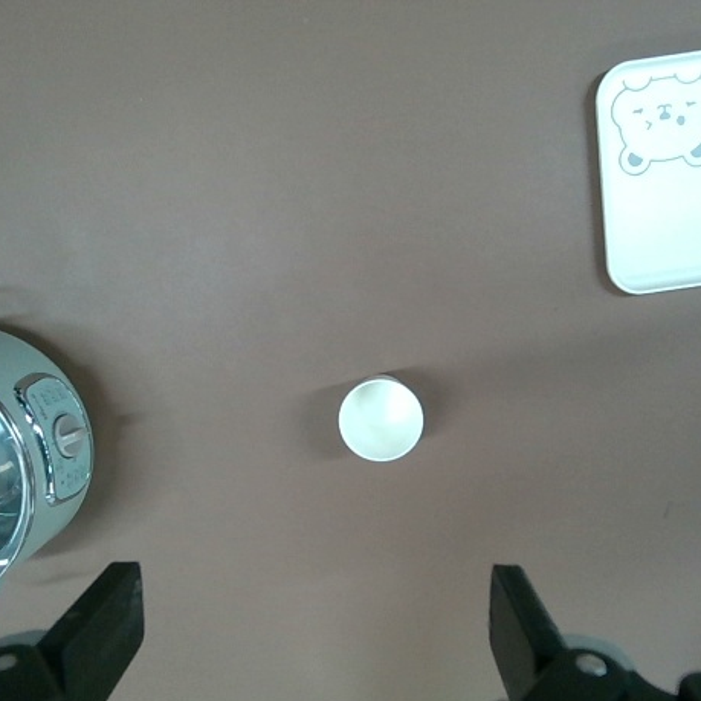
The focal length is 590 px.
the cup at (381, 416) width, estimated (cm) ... 8
